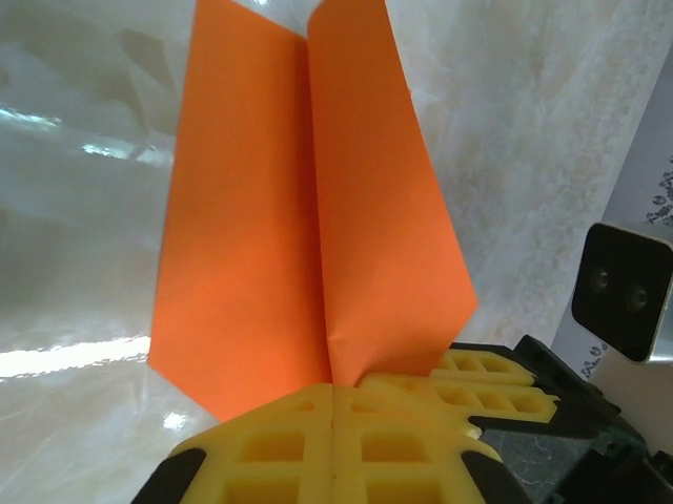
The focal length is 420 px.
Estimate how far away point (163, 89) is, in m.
0.096
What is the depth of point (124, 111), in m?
0.091
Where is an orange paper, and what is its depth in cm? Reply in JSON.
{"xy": [253, 328], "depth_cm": 13.8}
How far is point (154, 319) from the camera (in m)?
0.114
